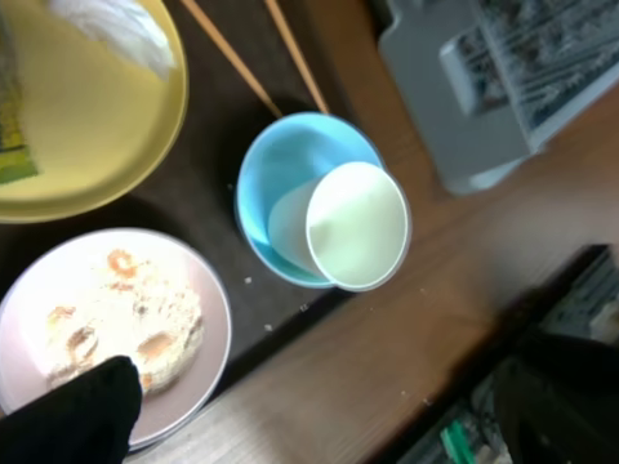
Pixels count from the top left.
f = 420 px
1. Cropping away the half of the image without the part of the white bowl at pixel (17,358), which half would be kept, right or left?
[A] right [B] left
[B] left
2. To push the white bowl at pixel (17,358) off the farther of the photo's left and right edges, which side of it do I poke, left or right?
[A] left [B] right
[A] left
